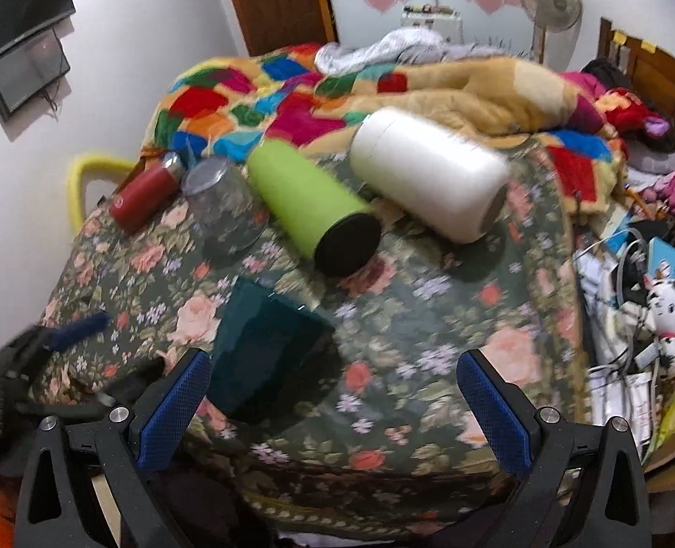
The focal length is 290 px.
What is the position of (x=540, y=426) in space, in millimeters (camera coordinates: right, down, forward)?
(60, 45, 62)

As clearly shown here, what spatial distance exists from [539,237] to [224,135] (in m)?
0.653

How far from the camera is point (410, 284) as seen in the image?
23.5cm

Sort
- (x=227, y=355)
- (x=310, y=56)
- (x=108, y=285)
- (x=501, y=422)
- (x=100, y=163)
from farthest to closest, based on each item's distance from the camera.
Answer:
(x=100, y=163) → (x=310, y=56) → (x=108, y=285) → (x=227, y=355) → (x=501, y=422)

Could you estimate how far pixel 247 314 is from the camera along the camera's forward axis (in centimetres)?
15.5

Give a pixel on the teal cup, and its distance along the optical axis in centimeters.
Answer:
(269,346), 16.2 centimeters

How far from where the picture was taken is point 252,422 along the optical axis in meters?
0.186

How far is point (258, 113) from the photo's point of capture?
0.703 metres

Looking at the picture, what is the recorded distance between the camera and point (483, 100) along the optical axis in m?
0.480

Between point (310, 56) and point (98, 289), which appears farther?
point (310, 56)

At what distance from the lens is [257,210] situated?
290 mm

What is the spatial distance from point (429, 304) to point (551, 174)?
31.8cm

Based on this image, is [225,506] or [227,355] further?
[225,506]

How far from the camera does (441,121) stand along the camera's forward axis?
0.502 m

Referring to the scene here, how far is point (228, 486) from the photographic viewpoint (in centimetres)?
29.2

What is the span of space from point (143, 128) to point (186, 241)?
1573 millimetres

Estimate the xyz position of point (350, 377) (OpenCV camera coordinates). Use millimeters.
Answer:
(9, 75, 203)

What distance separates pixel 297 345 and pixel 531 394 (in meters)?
0.172
